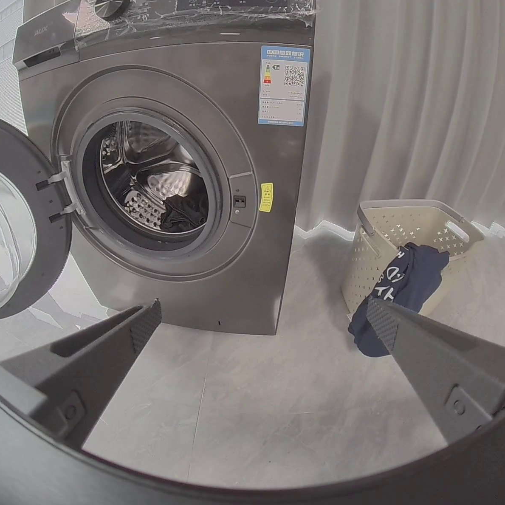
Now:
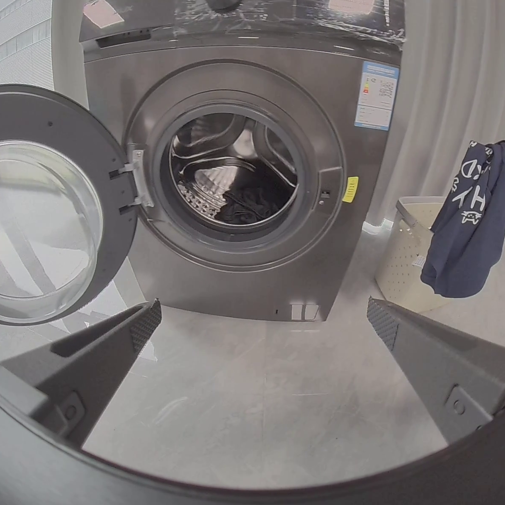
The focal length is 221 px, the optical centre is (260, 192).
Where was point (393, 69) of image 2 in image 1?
[303, 51]
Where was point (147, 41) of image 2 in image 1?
[58, 57]
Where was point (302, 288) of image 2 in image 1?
[240, 300]
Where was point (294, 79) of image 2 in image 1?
[185, 78]
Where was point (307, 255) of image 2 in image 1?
[235, 267]
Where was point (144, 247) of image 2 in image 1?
[86, 254]
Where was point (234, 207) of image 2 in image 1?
[171, 214]
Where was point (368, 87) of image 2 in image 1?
[270, 76]
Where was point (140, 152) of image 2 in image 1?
[67, 163]
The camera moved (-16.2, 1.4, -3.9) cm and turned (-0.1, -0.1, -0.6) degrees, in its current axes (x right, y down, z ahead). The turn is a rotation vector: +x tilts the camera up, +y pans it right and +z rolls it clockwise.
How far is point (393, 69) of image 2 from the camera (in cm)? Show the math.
Match in image 1: (303, 51)
Lens distortion: too large to triangulate
Depth ≈ 30.5 cm
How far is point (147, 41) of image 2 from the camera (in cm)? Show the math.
Match in image 1: (58, 57)
Lens distortion: too large to triangulate
Depth ≈ 30.5 cm
